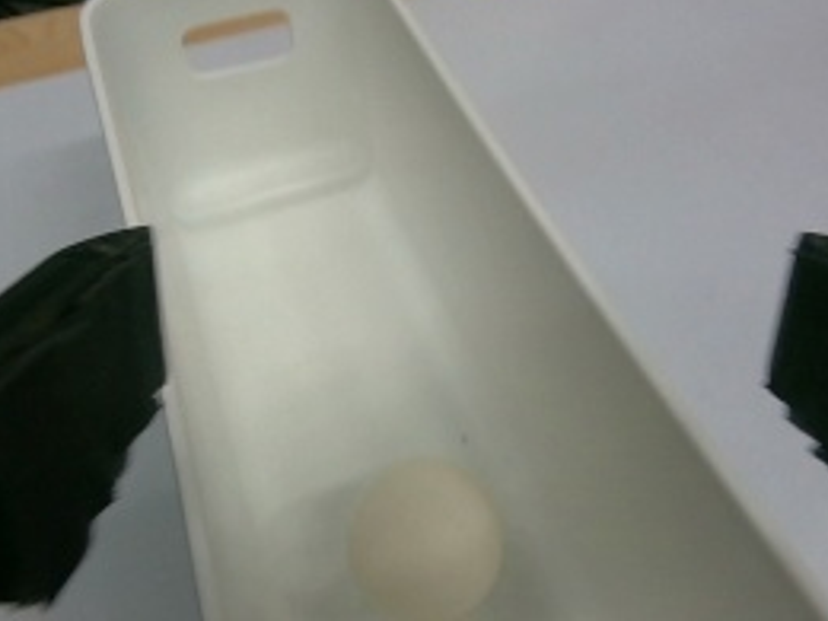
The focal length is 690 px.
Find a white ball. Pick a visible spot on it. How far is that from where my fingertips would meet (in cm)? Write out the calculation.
Where the fingertips would meet: at (463, 285), depth: about 11.4 cm
White ball: at (425, 536), depth: about 20.6 cm
Ahead = object depth - fingertip depth = 20.6 - 11.4 = 9.2 cm
Right of the fingertips: about -0.3 cm
Down from the fingertips: about 8.1 cm
Distance = sqrt(ahead^2 + right^2 + down^2) = sqrt(9.2^2 + (-0.3)^2 + 8.1^2) = 12.3 cm
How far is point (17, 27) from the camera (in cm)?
41.2
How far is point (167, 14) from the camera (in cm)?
24.1
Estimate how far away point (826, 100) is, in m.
0.34
